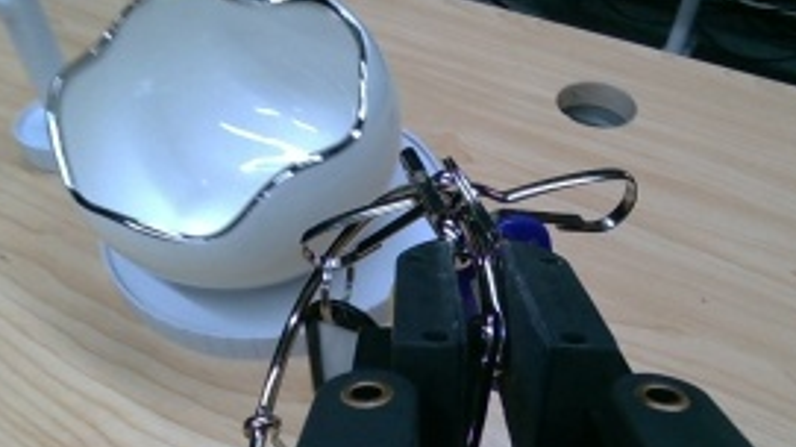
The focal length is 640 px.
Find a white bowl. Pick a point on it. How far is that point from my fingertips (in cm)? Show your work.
Where the fingertips would meet: at (475, 310), depth ≈ 11.2 cm
White bowl: at (221, 127), depth ≈ 23.2 cm
Ahead = object depth - fingertip depth = 23.2 - 11.2 = 12.0 cm
Right of the fingertips ≈ -8.3 cm
Down from the fingertips ≈ -5.9 cm
Total distance = √(ahead² + right² + down²) = √(12.0² + (-8.3)² + (-5.9)²) = 15.7 cm
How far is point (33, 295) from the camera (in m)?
0.292
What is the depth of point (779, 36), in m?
1.734
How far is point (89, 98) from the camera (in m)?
0.253
